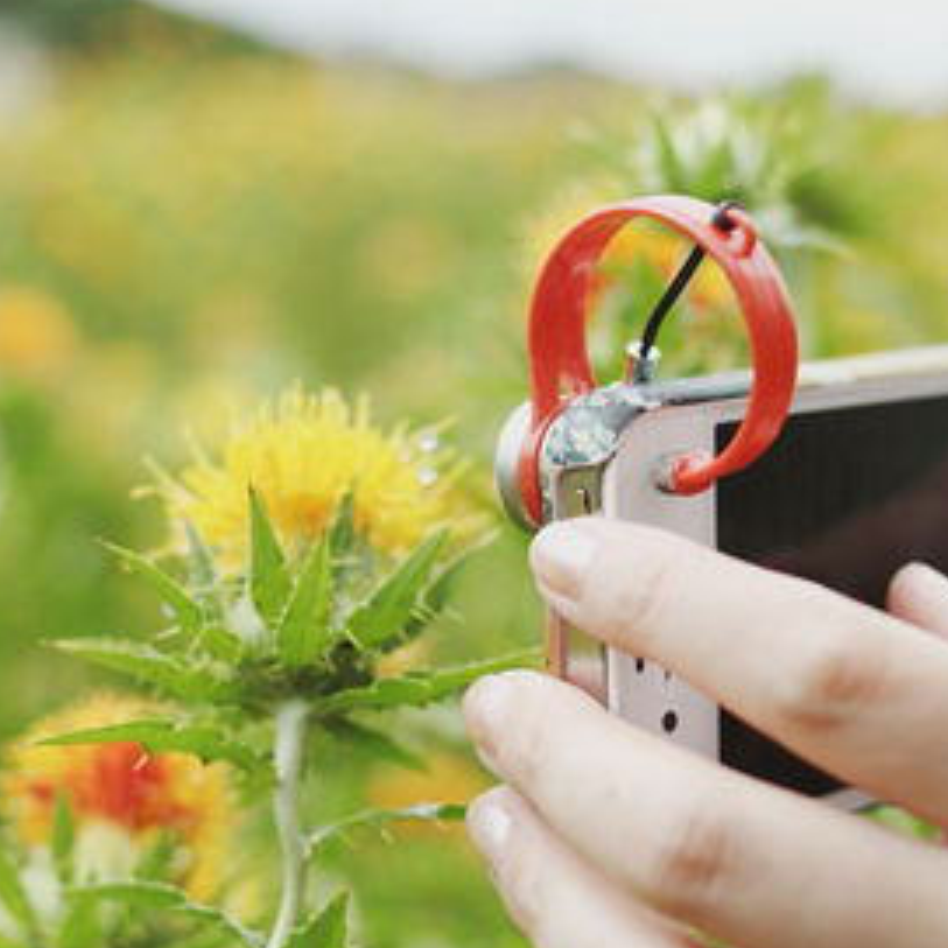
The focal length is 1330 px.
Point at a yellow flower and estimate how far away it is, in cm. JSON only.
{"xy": [313, 480], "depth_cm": 21.9}
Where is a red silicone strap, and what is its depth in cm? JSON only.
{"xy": [571, 334], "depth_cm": 21.0}
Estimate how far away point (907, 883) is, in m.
0.16
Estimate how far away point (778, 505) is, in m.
0.23
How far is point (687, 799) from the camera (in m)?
0.17
